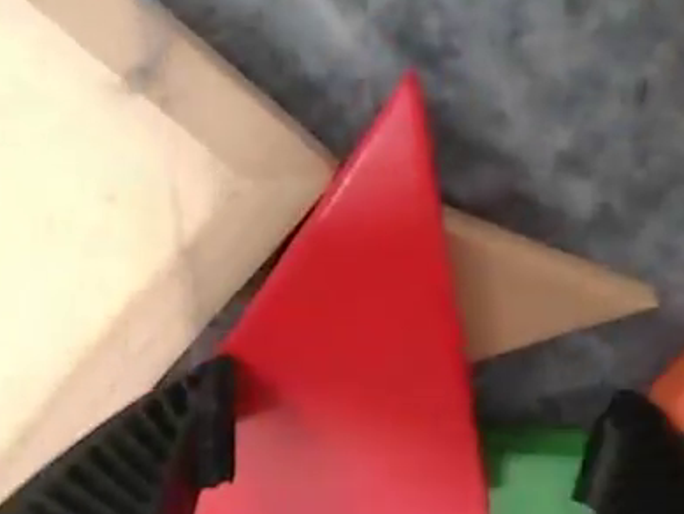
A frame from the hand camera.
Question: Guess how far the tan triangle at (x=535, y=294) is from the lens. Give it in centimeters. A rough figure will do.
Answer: It's 11 cm away.

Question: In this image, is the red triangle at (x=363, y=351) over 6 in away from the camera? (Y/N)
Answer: N

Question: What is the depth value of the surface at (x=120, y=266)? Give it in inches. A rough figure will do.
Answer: The depth is 5 in.

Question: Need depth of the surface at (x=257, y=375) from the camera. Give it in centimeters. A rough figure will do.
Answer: About 12 cm.

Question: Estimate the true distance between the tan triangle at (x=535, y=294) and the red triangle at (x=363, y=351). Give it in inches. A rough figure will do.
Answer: ~1 in

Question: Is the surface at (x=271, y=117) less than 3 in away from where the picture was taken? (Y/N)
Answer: N

